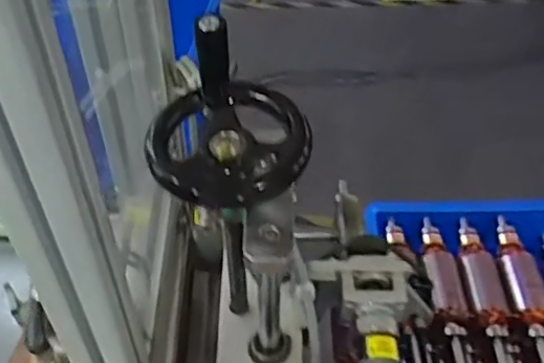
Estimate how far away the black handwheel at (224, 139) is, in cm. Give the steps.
Opposite edges: (225, 19), (155, 179)
True size ≈ 9.8 cm
Size in pixels = √((225 − 155)² + (179 − 19)²) = 175 px
Focal length ≈ 640 px
Depth = focal length × true size / size in pixels = 640 × 9.8 / 175 = 35.8 cm
